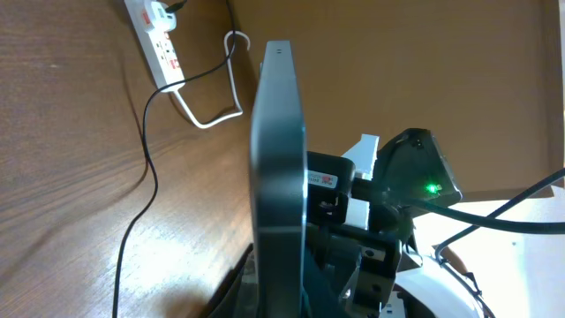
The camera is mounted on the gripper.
distance from camera to the surface at column 282, row 178 - 5.2 centimeters
depth order the surface at column 229, row 251 vs the surface at column 483, row 198 - farther - the surface at column 483, row 198
the surface at column 15, row 246 z-depth - 30.4 centimeters
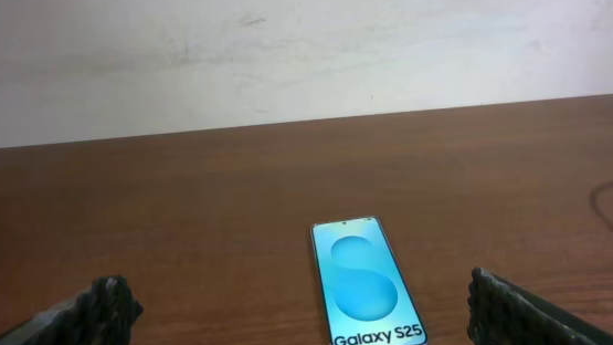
distance from camera to the surface at column 111, row 136 - 64.0 centimeters
depth order the surface at column 451, row 228 vs the surface at column 240, row 198 - farther - the surface at column 240, row 198
the surface at column 294, row 227 z-depth - 38.6 centimeters
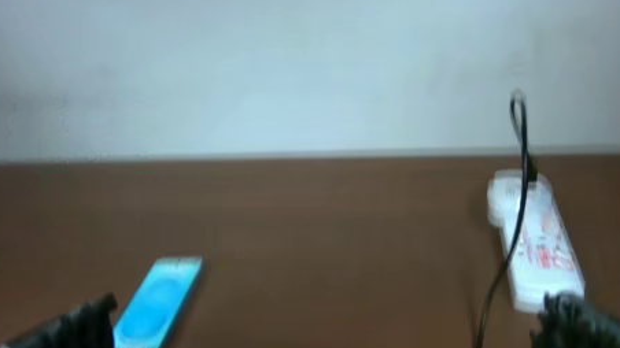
distance from camera to the surface at column 574, row 26 - 56.6 centimeters
depth order the surface at column 39, row 134 vs the surface at column 80, row 29 - farther - the surface at column 39, row 134
the surface at column 391, row 170 z-depth - 68.4 centimeters
